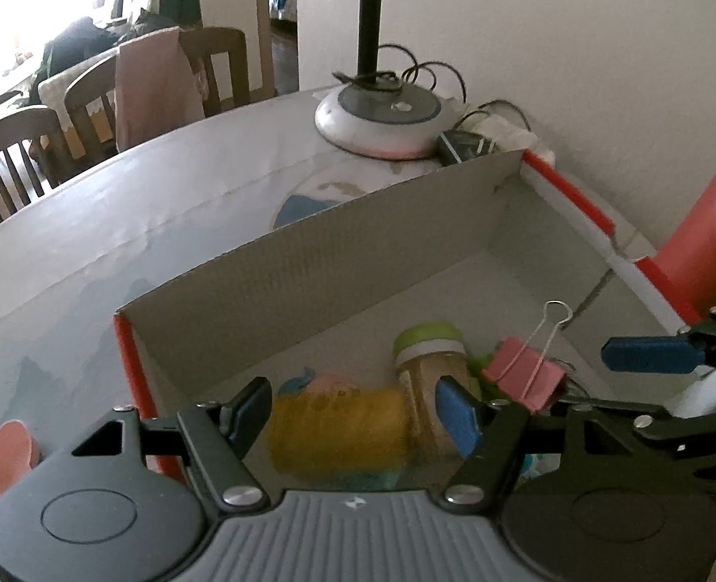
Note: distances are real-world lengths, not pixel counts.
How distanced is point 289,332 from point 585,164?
469 millimetres

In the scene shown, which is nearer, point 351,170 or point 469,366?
point 469,366

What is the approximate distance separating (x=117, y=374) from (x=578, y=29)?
0.627m

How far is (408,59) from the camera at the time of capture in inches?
24.33

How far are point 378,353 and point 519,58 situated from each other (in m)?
0.482

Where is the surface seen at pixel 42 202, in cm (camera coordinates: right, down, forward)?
(-40.6, -11.5, 35.2)

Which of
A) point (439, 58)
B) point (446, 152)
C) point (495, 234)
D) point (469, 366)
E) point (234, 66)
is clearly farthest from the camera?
point (234, 66)

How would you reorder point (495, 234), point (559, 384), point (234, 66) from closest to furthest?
point (559, 384) < point (495, 234) < point (234, 66)

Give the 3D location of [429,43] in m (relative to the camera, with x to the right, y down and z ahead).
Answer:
(0.128, -0.440, 0.563)

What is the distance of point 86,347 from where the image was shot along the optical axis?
25.1 cm

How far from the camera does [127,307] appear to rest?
0.152m

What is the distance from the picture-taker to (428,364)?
21.7cm

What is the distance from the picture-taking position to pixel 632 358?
0.146 meters

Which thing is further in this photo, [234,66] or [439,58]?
[234,66]

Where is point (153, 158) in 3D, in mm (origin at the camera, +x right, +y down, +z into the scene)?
(-250, -162, 395)

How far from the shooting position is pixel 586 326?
25.2cm

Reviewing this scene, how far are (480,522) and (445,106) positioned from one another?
472mm

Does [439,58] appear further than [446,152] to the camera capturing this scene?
Yes

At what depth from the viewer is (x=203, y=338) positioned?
7.88 inches

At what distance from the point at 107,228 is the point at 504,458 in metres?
0.400

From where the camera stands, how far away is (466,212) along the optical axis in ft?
0.862

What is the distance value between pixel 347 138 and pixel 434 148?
9.8 cm

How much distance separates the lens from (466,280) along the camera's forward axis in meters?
0.303
